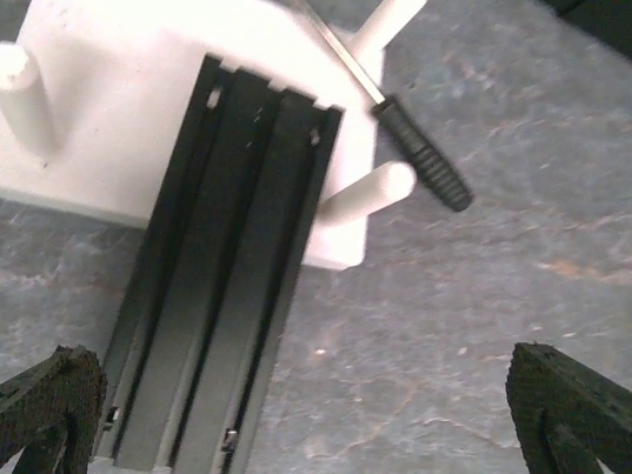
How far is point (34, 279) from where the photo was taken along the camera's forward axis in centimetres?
17.6

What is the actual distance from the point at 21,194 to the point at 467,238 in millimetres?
216

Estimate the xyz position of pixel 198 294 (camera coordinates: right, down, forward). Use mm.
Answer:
(-43, 21, 169)

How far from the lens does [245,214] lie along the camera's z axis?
17.8 centimetres

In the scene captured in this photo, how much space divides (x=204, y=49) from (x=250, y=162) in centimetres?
6.7

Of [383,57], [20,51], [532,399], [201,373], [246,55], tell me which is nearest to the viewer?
[532,399]

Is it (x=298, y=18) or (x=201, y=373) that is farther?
(x=298, y=18)

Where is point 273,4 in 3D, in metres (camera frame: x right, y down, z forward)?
(-0.021, -0.116, 0.226)

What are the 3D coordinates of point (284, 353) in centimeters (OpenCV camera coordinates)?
(-1.4, 5.2, 20.6)

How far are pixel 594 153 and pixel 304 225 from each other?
0.790 ft

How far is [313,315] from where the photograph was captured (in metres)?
0.215

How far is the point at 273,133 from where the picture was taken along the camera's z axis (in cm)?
18.3

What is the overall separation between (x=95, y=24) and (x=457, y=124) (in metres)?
0.197

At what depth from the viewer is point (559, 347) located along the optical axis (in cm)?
26.4

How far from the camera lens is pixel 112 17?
0.638ft

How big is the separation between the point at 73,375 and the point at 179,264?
0.086 meters

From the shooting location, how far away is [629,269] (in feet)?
0.982

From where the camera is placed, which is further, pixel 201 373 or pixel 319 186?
pixel 319 186

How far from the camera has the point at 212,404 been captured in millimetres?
162

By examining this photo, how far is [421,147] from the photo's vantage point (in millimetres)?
241

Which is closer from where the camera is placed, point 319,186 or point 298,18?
point 319,186

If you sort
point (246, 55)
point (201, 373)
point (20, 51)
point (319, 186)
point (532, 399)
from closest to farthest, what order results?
point (532, 399), point (20, 51), point (201, 373), point (319, 186), point (246, 55)

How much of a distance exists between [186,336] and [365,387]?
9.3 centimetres
